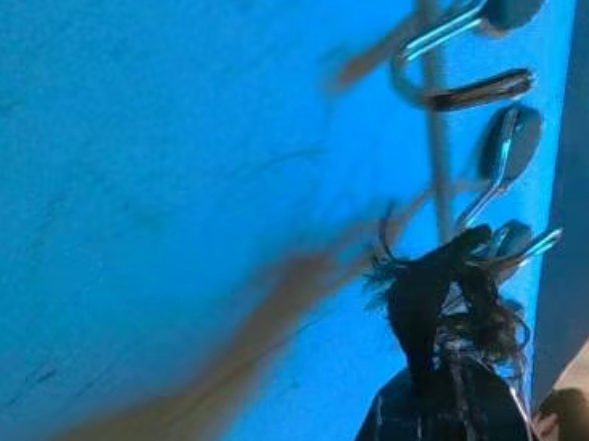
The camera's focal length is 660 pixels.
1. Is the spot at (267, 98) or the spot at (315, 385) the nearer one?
spot at (267, 98)
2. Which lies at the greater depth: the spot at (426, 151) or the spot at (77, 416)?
spot at (426, 151)
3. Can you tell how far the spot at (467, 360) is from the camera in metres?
0.092
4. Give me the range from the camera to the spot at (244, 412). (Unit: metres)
0.115
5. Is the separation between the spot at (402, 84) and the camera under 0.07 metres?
No.
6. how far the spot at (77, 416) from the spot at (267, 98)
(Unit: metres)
0.049
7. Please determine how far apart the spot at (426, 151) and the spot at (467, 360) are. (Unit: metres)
0.040
